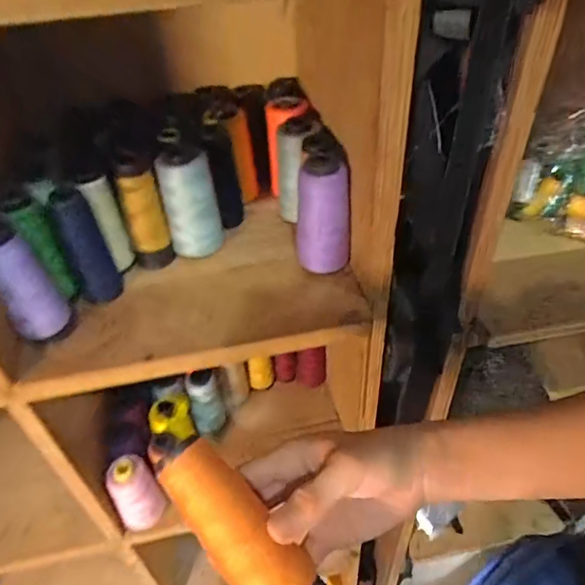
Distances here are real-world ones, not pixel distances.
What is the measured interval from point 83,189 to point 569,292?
0.507m

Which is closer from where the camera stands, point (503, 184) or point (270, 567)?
point (270, 567)

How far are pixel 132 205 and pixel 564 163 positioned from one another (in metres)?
0.488

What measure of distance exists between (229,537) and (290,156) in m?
0.371

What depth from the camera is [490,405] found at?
741mm

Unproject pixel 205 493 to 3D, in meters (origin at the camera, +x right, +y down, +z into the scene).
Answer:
(-0.046, 0.107, 0.257)

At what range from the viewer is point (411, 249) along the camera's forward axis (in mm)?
476

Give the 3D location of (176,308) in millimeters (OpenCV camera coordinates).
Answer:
(-114, 15, 473)

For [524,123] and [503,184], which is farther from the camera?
[503,184]

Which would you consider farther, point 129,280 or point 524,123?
point 129,280

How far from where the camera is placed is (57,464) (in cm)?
50.0

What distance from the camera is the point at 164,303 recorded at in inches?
18.87

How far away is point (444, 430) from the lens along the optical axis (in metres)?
0.317

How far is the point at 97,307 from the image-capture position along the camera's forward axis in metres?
0.475

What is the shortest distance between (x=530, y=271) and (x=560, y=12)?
30.3 centimetres

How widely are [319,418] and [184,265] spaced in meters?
0.375

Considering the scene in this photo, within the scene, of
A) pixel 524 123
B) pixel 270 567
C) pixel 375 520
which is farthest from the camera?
pixel 524 123

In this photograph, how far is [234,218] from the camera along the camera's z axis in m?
0.555

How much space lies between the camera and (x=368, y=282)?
47.7 centimetres

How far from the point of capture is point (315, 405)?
782 millimetres

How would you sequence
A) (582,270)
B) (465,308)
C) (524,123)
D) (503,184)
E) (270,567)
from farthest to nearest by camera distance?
(582,270) → (465,308) → (503,184) → (524,123) → (270,567)

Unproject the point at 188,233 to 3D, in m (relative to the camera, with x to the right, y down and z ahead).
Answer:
(-0.108, -0.062, 0.504)

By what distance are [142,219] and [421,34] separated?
30.2cm
